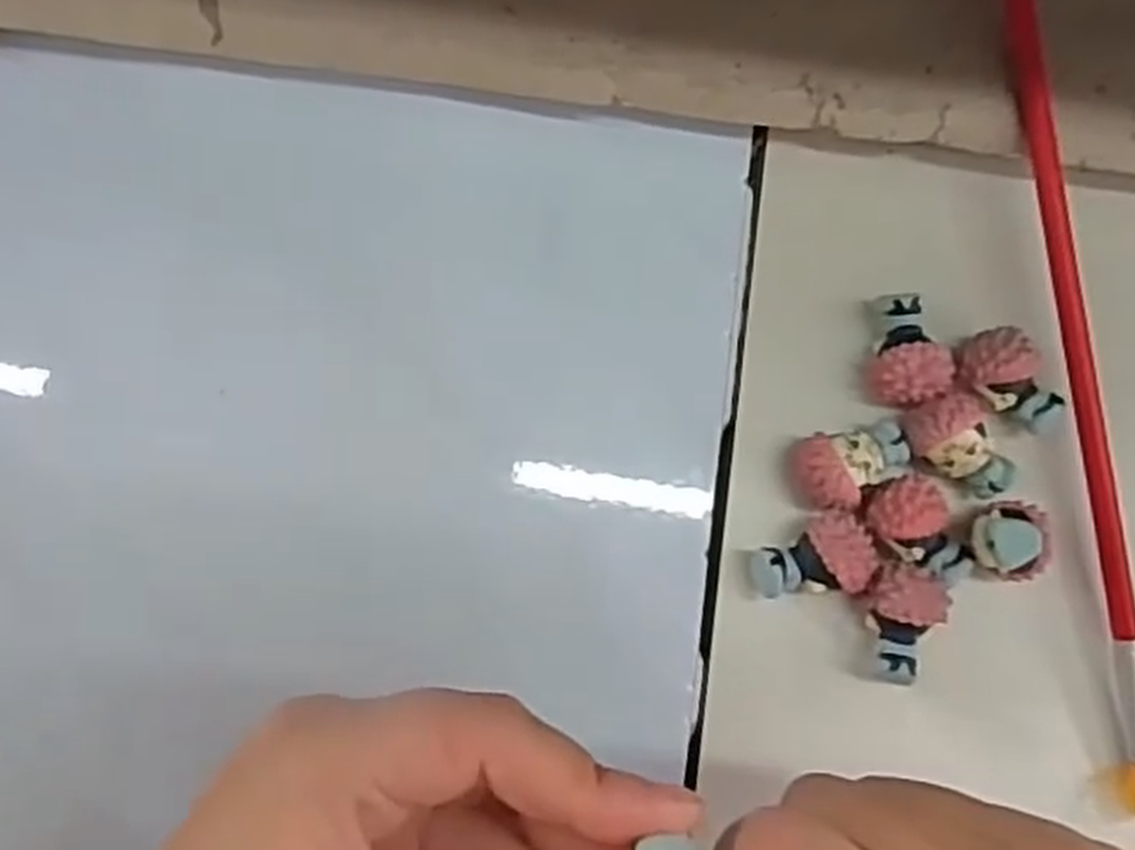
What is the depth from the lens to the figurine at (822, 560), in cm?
26.0
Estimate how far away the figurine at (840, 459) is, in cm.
26.4
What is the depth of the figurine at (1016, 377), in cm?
26.9
